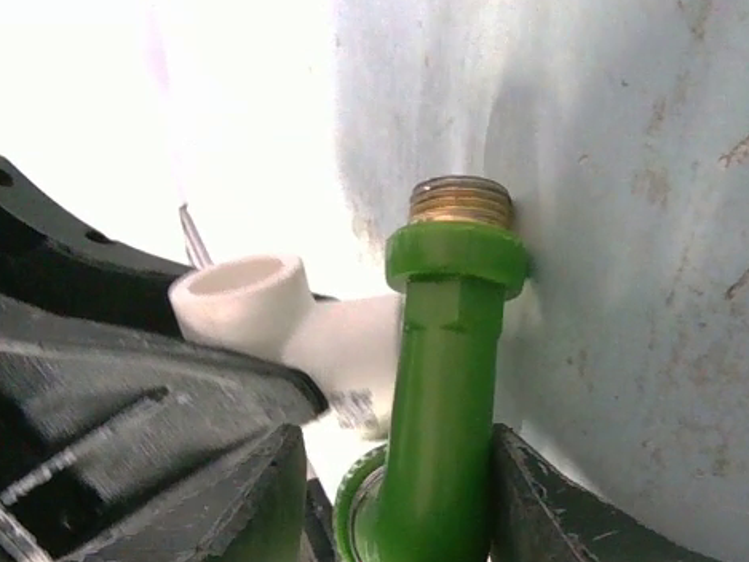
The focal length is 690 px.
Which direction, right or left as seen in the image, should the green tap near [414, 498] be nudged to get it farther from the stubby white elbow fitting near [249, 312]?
right
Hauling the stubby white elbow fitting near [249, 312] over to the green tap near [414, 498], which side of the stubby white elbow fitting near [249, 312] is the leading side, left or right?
right
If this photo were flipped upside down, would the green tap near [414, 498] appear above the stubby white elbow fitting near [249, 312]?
yes
